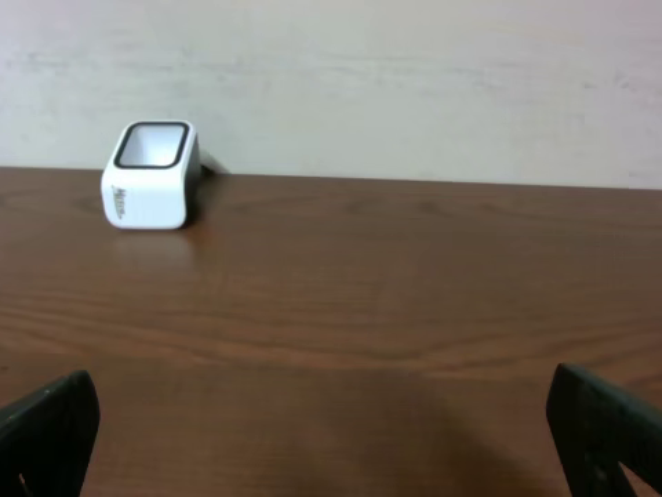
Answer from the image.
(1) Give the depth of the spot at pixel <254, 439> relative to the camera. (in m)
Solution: 0.269 metres.
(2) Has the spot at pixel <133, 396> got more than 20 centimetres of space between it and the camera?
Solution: Yes.
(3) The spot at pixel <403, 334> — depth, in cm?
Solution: 35.2 centimetres.
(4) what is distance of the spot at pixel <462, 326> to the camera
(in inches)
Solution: 14.2 inches.
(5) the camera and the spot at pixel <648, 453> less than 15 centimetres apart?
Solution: Yes.
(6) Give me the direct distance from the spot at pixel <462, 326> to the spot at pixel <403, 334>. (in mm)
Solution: 50 millimetres.
